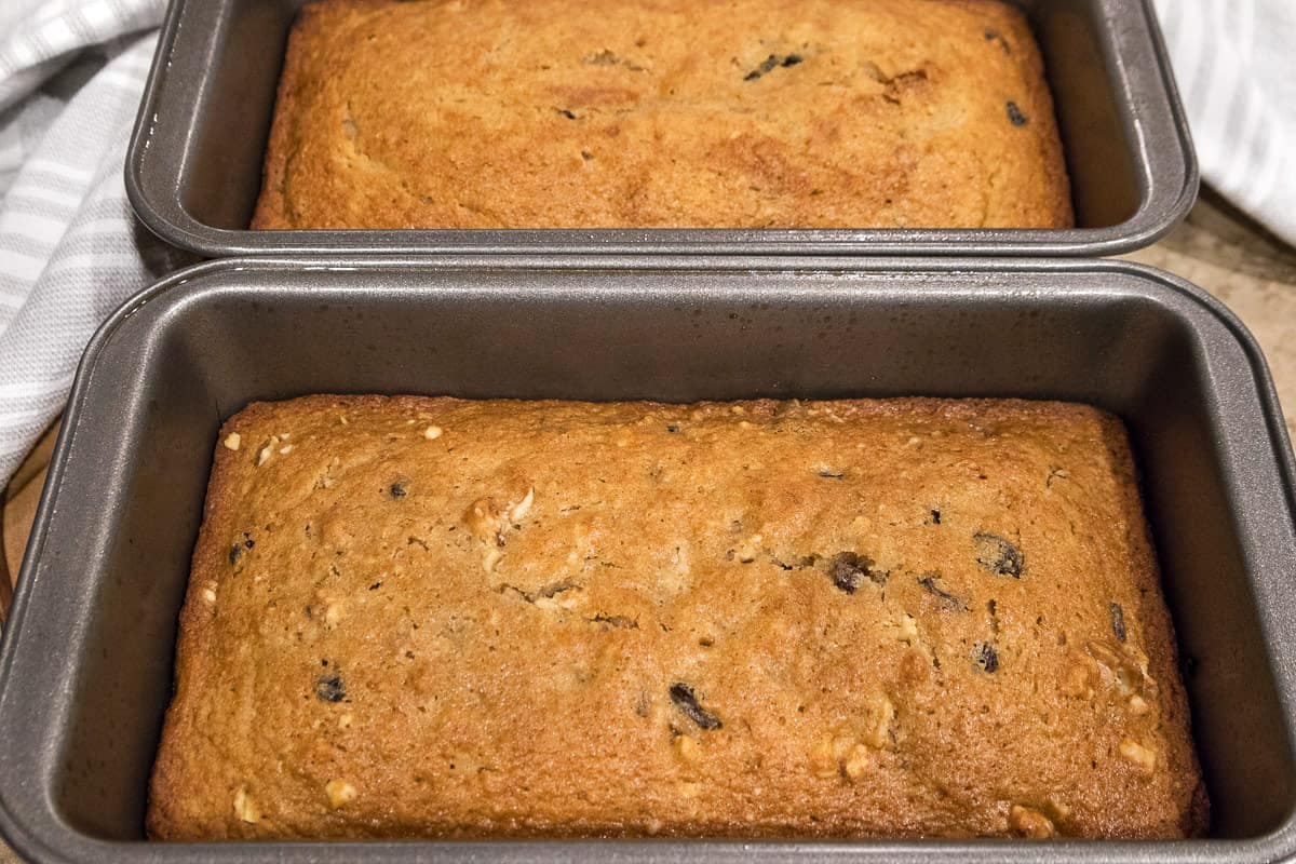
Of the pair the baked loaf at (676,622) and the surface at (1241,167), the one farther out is the surface at (1241,167).
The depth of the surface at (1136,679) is 326 mm.
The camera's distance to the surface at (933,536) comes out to 337 mm.
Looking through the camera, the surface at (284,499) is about 349 mm away.
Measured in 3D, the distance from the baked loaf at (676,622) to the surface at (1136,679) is 99 mm.
